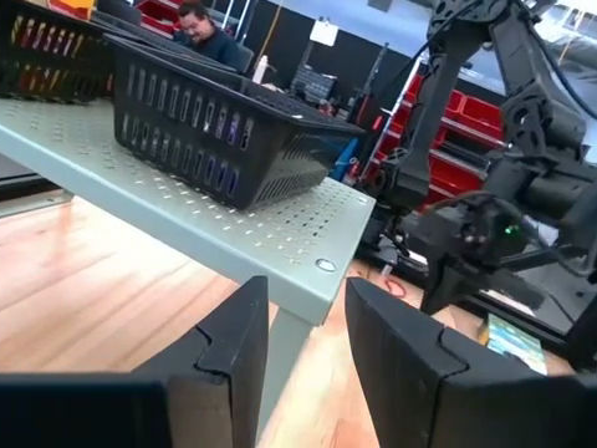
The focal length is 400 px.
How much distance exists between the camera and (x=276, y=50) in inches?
179.95

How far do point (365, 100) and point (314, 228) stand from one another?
176.07 inches

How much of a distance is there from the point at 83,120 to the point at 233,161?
12.3cm

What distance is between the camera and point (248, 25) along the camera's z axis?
459.7 centimetres

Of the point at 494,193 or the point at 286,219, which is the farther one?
the point at 494,193

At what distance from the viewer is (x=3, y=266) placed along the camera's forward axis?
31.3 cm

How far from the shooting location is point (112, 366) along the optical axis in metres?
0.273

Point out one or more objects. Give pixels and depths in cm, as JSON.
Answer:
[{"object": "green perforated stand", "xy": [244, 213], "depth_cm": 20.1}]

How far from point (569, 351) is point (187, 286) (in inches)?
23.45

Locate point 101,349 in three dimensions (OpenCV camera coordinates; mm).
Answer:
(-144, 91, 282)

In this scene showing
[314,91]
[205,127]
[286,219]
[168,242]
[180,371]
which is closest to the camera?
[180,371]

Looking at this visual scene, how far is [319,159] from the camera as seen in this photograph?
0.253 m

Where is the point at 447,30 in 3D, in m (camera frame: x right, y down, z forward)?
(0.213, -0.279, 0.594)

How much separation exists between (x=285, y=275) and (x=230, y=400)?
3.85 inches

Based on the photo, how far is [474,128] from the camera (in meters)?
3.775

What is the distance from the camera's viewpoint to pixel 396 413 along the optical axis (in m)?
0.075

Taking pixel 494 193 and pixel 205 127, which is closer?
pixel 205 127

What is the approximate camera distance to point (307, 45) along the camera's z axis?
177.51 inches
